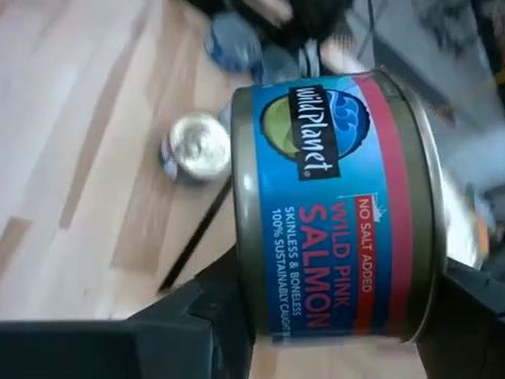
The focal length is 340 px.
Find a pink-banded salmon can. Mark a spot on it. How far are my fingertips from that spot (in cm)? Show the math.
Where the fingertips would meet: at (330, 249), depth ≈ 10.9 cm
Pink-banded salmon can: at (339, 198), depth ≈ 7.4 cm
Ahead = object depth − fingertip depth = 7.4 − 10.9 = -3.5 cm
Right of the fingertips ≈ -0.1 cm
Down from the fingertips ≈ -1.7 cm
Total distance = √(ahead² + right² + down²) = √((-3.5)² + (-0.1)² + (-1.7)²) = 3.9 cm
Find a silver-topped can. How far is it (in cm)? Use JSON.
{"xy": [196, 142], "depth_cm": 40.2}
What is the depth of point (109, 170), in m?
0.36
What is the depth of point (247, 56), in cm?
52.0
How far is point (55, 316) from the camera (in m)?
0.29
